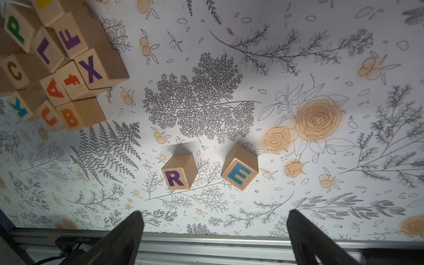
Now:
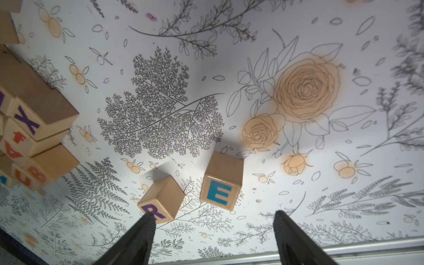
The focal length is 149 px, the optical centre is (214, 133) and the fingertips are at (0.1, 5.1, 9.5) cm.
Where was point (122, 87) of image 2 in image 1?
[181, 71]
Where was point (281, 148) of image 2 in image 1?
[288, 154]
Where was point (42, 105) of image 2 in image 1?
[107, 61]
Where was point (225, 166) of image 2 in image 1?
[246, 156]
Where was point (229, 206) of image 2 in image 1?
[242, 186]
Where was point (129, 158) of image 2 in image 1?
[159, 128]
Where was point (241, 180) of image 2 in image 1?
[257, 169]
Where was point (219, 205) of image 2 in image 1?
[234, 184]
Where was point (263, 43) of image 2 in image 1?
[301, 80]
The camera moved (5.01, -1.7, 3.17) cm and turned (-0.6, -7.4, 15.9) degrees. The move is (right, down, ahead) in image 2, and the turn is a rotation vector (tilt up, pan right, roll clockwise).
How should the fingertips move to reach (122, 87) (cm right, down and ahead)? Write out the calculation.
In image 1: (181, 71)
Lens distortion: small
With the camera's turn undone = (181, 71) rotated by (0.6, 7.4, -15.9) degrees = (185, 79)
Shift in x = 185 - 122 = 63 px
Pixels from centre = 185 - 214 = -29 px
Depth = (focal length · move right - pixels from centre · move ahead) / shift = (149 · 5.01 - (-29) · 3.17) / 63 = (746.49 - (-91.93)) / 63 = 838.42 / 63 = 13.3 cm
Right of the camera ≈ -8.2 cm
Down from the camera ≈ -3.8 cm
From the fingertips = (right, down, depth) - fingertips = (-8.2, -3.8, 13.3) - (0.1, 5.1, 9.5) = (-8.3, -8.9, 3.8) cm
Is that point where the fingertips would close? no
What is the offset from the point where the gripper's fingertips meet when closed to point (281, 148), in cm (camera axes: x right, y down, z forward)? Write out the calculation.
In image 1: (288, 154)
Lens distortion: small
With the camera's turn undone = (288, 154) rotated by (0.6, 7.4, -15.9) degrees = (317, 129)
Shift in x = 317 - 281 = 36 px
Pixels from centre = 317 - 214 = 103 px
Depth = (focal length · move right - pixels from centre · move ahead) / shift = (149 · 5.01 - 103 · 3.17) / 36 = (746.49 - 326.51) / 36 = 419.98 / 36 = 11.7 cm
Right of the camera = (x - centre x) · depth / focal length = (281 - 214) · 11.7 / 149 = 5.3 cm
Down from the camera = (y - centre y) · depth / focal length = (148 - 133) · 11.7 / 149 = 1.2 cm
From the fingertips = (right, down, depth) - fingertips = (5.3, 1.2, 11.7) - (0.1, 5.1, 9.5) = (5.2, -3.9, 2.2) cm
Is that point where the fingertips would close? no
